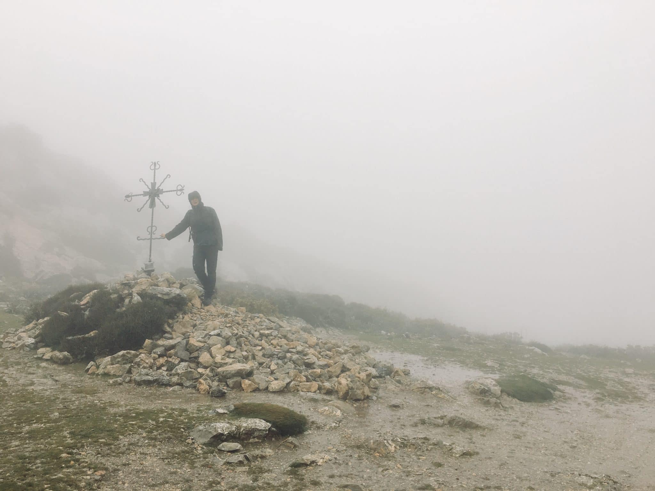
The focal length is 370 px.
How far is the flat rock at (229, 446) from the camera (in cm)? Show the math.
Edges: (217, 446), (242, 447)
Actual span ≈ 34.3 cm
Span in the image = √((242 − 217)² + (447 − 446)²) = 25 px
Depth = focal length × actual span / span in the image = 370 × 34.3 / 25 = 507.6 cm
